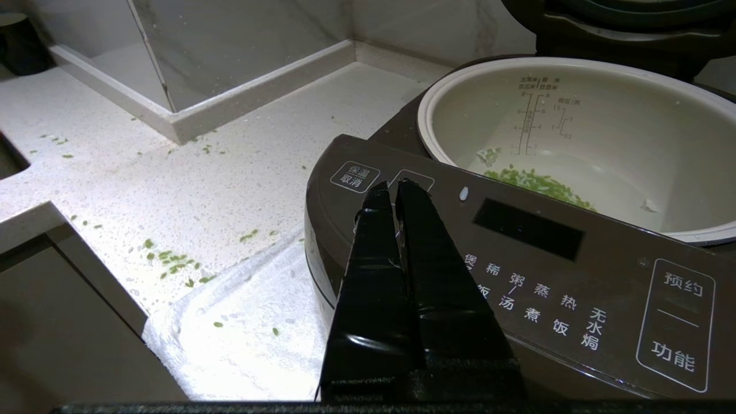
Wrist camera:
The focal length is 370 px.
Input: Distance of point (636, 377) from the lens?
Output: 11.0 cm
Input: What distance separates the pot @ (604, 133) from the camera?
Output: 36.0 cm
Input: Camera-to-point (108, 195) range?
Output: 47.7 cm
Input: I need to know: is point (570, 268) over 8 cm from the camera? (yes/no)
Output: yes
Input: I need to know if point (530, 268) is closer than 7.2 cm to the camera. (yes/no)
Output: no
Input: how far is it the pot @ (604, 133) to point (335, 221)
Output: 32.2 cm
Input: Estimate the camera's range to point (607, 288).
Output: 12.9 cm
Input: Where along the depth axis is point (85, 114), counting from the camera?
Output: 63.0 cm
